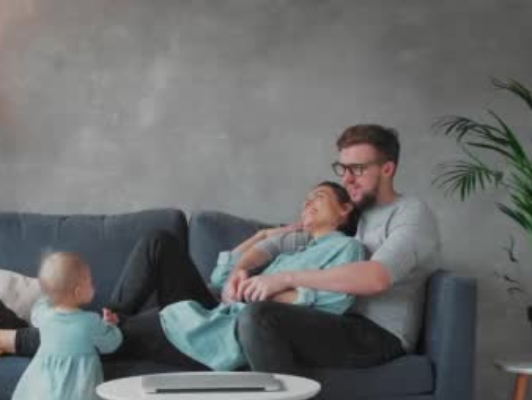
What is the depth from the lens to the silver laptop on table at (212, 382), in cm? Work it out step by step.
Edges: (141, 383), (280, 380)
Actual size across the line of sight ≈ 32.9 cm
Size in the image = √((280 - 141)² + (383 - 380)²) = 139 px
Focal length ≈ 1130 px
Distance = focal length · actual size / size in the image = 1130 · 32.9 / 139 = 267.5 cm
